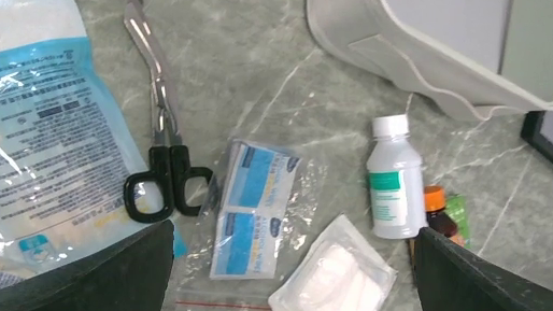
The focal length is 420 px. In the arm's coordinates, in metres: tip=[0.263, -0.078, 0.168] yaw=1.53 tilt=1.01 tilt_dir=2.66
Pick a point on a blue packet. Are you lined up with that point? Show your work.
Blue packet: pixel (54, 153)
Spot straight below the gripper: (172, 205)
Error right in the picture: about -0.067 m
Error up in the picture: about 0.031 m
Picture right, in the arm's axes = (cos(yaw), sin(yaw)) = (cos(1.53), sin(1.53)) = (0.041, 0.999)
Picture up, in the arm's axes = (-sin(yaw), cos(yaw)) = (-0.999, 0.041)
Move = error right * picture right + error up * picture up = -0.067 * (0.041, 0.999) + 0.031 * (-0.999, 0.041) = (-0.034, -0.066) m
Goal = tip + move = (0.263, -0.078) + (-0.034, -0.066) = (0.229, -0.144) m
Distance to move = sqrt((-0.034)^2 + (-0.066)^2) = 0.074 m
Lined up (within 0.02 m)? 0.074 >= 0.02, so no
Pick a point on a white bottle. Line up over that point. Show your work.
White bottle: pixel (395, 180)
Spot straight below the gripper: (172, 205)
Error right in the picture: about 0.165 m
Error up in the picture: about 0.019 m
Picture right, in the arm's axes = (cos(yaw), sin(yaw)) = (cos(1.53), sin(1.53)) = (0.041, 0.999)
Picture up, in the arm's axes = (-sin(yaw), cos(yaw)) = (-0.999, 0.041)
Move = error right * picture right + error up * picture up = 0.165 * (0.041, 0.999) + 0.019 * (-0.999, 0.041) = (-0.012, 0.166) m
Goal = tip + move = (0.263, -0.078) + (-0.012, 0.166) = (0.251, 0.088) m
Distance to move = sqrt((-0.012)^2 + 0.166^2) = 0.166 m
Lined up before the move (within 0.02 m)? 0.166 >= 0.02, so no
